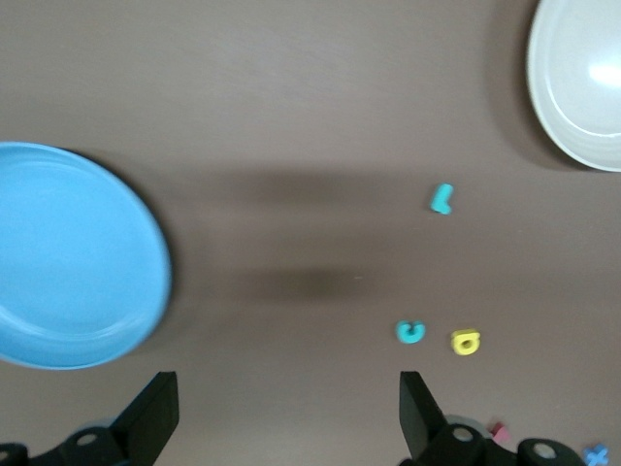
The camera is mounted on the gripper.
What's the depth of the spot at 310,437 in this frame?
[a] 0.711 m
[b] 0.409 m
b

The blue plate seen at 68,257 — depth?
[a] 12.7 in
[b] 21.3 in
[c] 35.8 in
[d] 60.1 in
a

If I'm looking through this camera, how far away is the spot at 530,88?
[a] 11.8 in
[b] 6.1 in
a

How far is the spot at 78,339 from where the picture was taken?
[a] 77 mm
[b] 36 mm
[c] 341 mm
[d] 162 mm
c

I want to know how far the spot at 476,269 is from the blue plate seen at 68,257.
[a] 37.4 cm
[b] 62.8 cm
a

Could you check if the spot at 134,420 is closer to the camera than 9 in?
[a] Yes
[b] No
a

